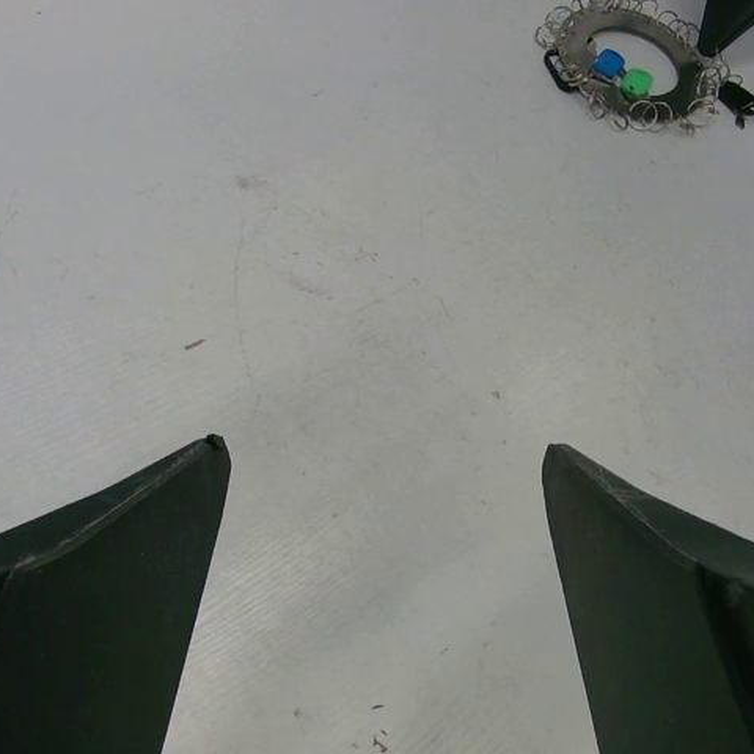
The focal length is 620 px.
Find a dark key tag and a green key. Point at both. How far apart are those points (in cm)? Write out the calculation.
Dark key tag: at (742, 102), depth: about 52.6 cm
Green key: at (636, 82), depth: about 51.6 cm
Offset in the image plane: about 9.6 cm
Depth offset = 52.6 - 51.6 = 1.0 cm
Straight-line distance = sqrt(offset in the image plane^2 + depth offset^2) = sqrt(9.6^2 + 1.0^2) = 9.7 cm
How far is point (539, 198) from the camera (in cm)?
45.5
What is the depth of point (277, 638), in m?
0.306
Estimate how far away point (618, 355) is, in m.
0.406
